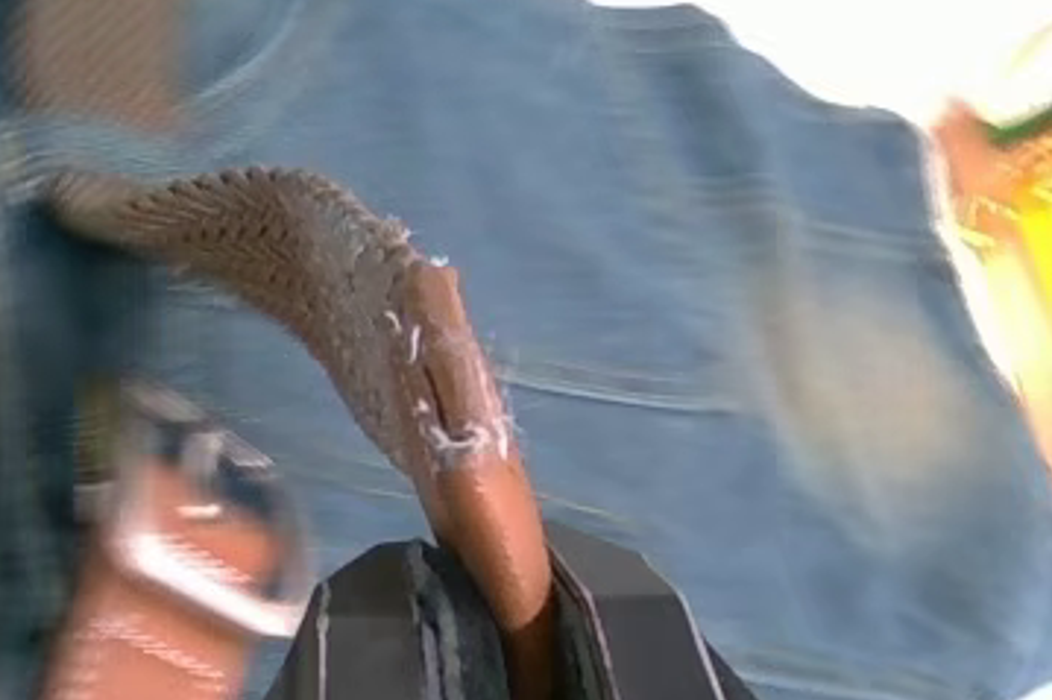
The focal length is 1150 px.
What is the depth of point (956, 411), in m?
0.460
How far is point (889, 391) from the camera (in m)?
0.429
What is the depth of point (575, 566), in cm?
7.8
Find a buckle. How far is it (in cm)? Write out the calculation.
Position in the image: (171, 434)
Endpoints: (116, 467), (310, 564)
Size in the image = sqrt((310 - 116)**2 + (564 - 467)**2) = 217 px
Physical size ~ 3.8 cm
Depth = focal length * physical size / size in the image = 1150 * 3.8 / 217 = 20.1 cm
